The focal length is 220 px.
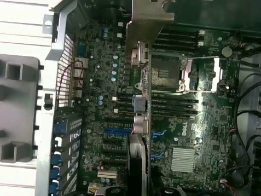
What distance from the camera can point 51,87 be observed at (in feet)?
0.84

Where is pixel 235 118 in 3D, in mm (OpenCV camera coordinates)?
(196, 38, 402)

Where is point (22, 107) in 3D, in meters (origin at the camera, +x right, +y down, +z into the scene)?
(-0.212, 0.018, 0.420)

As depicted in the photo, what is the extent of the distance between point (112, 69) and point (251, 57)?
27.5cm

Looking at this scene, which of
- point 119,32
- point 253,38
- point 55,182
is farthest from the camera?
point 253,38

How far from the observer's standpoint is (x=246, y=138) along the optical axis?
41.9 centimetres

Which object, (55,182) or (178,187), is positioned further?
(178,187)

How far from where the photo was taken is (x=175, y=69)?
40.5cm

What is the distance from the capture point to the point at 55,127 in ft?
0.86

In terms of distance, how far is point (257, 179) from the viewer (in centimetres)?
34.9

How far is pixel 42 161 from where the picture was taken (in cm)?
25.4

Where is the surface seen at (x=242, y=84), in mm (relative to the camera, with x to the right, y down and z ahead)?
(193, -24, 374)

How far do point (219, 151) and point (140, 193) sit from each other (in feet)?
1.07

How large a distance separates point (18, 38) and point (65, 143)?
252mm

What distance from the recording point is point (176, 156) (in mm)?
401

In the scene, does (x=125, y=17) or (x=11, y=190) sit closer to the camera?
(x=125, y=17)

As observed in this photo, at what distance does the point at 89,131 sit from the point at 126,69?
13.6 cm

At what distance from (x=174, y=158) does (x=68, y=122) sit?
8.39 inches

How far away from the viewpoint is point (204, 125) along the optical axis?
40.6cm

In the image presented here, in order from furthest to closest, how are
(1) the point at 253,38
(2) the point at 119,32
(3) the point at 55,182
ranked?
(1) the point at 253,38
(2) the point at 119,32
(3) the point at 55,182

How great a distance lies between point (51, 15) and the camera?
272 millimetres

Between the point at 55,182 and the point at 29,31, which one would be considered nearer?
the point at 55,182

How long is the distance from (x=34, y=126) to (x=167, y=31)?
315mm
